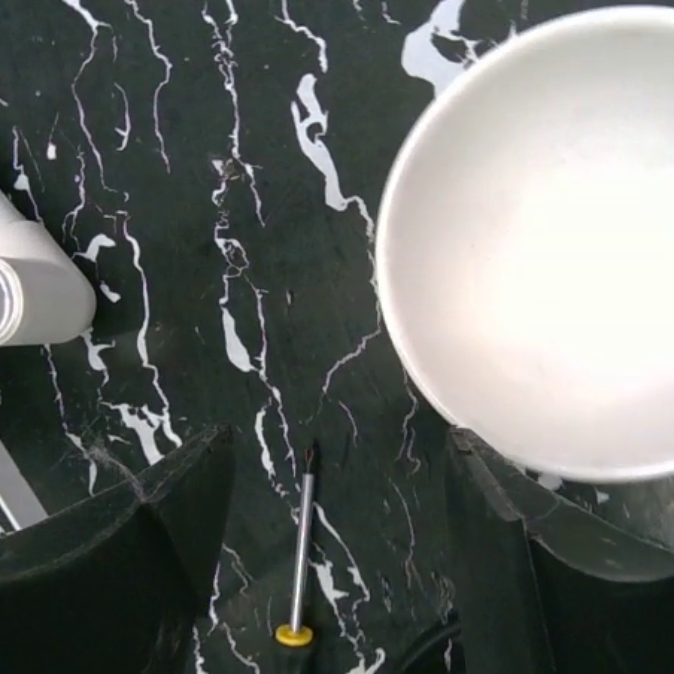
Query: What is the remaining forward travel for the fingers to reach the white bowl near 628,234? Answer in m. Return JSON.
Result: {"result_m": 0.065}
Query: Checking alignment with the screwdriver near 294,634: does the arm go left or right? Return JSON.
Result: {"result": "left"}
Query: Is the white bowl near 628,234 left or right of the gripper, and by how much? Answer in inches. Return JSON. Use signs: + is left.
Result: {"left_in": -3.3}
